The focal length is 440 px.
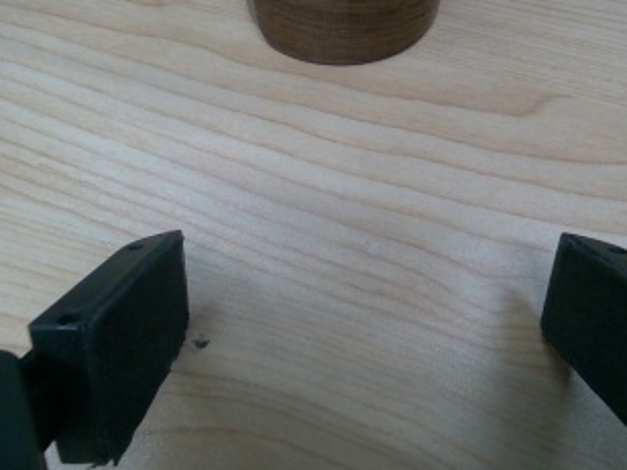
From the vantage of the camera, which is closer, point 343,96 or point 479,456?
point 479,456

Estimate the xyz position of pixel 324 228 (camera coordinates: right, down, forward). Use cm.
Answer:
(0.3, -0.2, 11.3)

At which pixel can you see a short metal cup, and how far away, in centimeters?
(345, 25), 12.7 centimeters

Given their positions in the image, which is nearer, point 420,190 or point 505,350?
point 505,350

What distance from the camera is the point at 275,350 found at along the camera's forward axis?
0.323 ft

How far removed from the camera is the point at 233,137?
127 mm

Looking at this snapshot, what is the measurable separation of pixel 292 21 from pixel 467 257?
0.08m

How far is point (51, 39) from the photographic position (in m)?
0.15

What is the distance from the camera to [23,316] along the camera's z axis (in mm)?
103

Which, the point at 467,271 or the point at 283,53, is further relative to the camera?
the point at 283,53

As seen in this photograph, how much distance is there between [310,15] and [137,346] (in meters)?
0.10

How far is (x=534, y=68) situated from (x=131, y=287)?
13.4 cm

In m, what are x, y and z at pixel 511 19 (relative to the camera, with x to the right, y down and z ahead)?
(0.068, -0.074, 0.149)

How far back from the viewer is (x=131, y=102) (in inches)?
5.30

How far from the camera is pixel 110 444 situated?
0.06 metres

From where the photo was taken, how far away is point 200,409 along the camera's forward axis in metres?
0.09

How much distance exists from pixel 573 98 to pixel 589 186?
32mm

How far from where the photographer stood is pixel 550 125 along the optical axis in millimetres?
127
